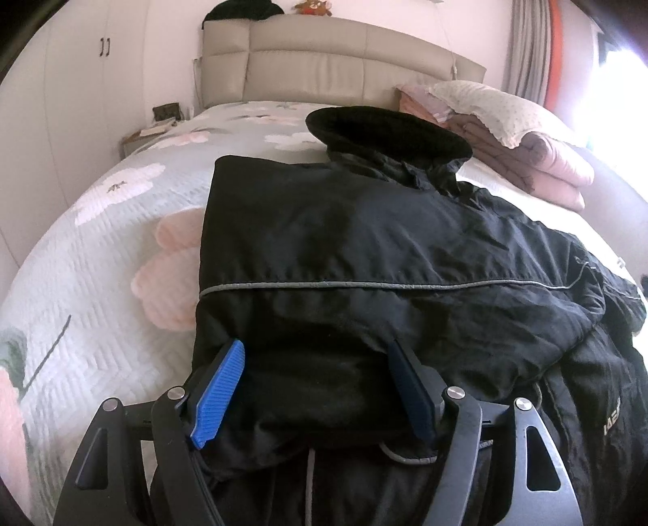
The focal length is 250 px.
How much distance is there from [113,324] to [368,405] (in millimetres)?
178

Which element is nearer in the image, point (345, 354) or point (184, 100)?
point (345, 354)

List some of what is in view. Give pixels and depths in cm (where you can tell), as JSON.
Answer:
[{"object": "nightstand", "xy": [150, 134], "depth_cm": 103.8}, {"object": "pale floral quilt", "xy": [101, 251]}, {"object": "pillow", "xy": [519, 138]}, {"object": "large black jacket", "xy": [365, 243], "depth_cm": 15.2}, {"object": "beige padded headboard", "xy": [324, 65], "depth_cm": 108.3}]

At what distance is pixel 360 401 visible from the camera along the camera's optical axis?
103 millimetres

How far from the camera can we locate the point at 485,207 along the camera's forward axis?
29.1 centimetres

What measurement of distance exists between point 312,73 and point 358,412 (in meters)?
1.609

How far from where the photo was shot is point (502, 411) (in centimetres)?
6.2

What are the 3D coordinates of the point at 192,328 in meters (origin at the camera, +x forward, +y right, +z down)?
(0.145, -0.083, 0.034)

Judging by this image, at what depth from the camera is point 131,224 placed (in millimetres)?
223

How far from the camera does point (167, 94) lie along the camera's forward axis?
1.172 m

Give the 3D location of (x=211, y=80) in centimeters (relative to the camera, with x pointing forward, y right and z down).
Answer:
(104.9, -65.5, -118.2)

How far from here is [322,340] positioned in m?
0.119

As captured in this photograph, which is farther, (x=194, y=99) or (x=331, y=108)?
(x=194, y=99)

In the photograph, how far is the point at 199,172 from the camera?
33.1 cm

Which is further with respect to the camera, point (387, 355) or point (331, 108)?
point (331, 108)

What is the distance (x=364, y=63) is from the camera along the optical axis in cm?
108.9

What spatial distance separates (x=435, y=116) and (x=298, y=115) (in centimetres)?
64.0
